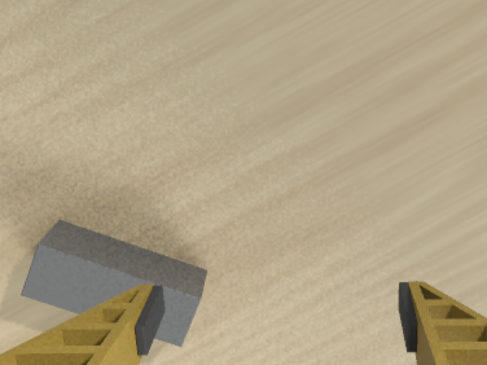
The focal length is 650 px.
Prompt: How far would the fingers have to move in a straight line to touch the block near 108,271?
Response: 11.6 centimeters.

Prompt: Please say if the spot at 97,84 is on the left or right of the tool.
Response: Left.

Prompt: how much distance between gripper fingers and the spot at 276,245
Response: 12.0 centimeters.

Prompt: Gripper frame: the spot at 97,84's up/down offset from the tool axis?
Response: Up by 2.9 centimeters.

